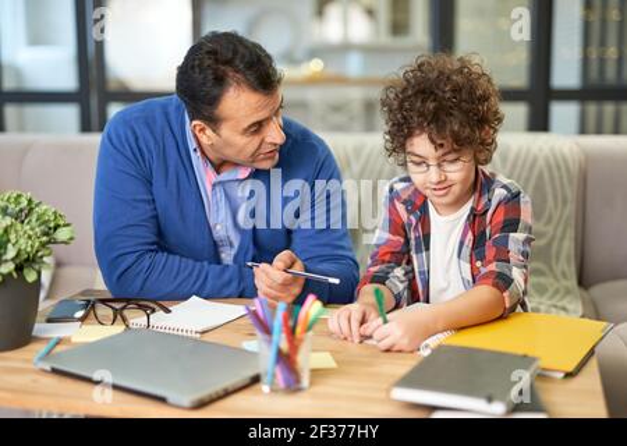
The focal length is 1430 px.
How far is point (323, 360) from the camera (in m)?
1.957
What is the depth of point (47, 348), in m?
1.999
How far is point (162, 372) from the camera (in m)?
1.902
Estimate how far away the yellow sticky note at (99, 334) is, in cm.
209.9
